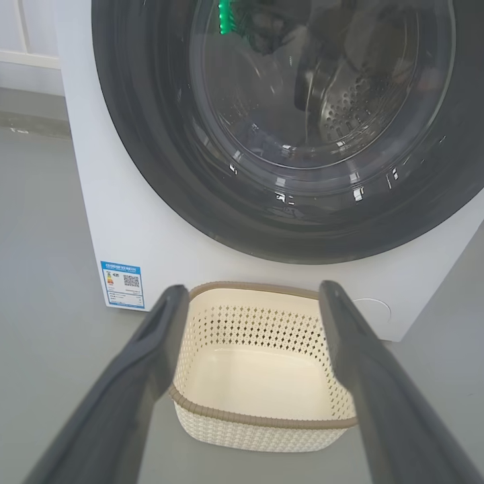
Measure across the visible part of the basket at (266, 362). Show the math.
True size ≈ 22.9 cm
Edge pixels: (259, 451), (273, 286)
Apparent size = √((273 − 259)² + (451 − 286)²) = 166 px
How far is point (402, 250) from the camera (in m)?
0.507
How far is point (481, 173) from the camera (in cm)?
37.5
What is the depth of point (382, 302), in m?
0.574
